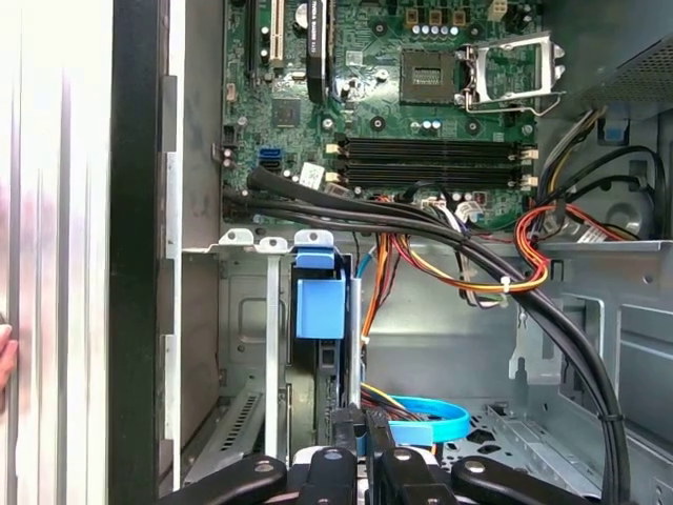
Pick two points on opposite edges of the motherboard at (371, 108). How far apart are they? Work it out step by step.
True size ≈ 24.3 cm
Opposite edges: (223, 104), (534, 114)
Size in pixels = √((534 − 223)² + (114 − 104)²) = 311 px
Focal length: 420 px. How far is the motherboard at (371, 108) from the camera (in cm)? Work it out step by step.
Depth = focal length × true size / size in pixels = 420 × 24.3 / 311 = 32.8 cm
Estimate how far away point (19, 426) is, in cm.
34.1
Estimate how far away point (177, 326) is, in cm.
17.5
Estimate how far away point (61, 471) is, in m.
0.34
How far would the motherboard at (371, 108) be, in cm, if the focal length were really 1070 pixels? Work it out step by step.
Depth = focal length × true size / size in pixels = 1070 × 24.3 / 311 = 83.6 cm
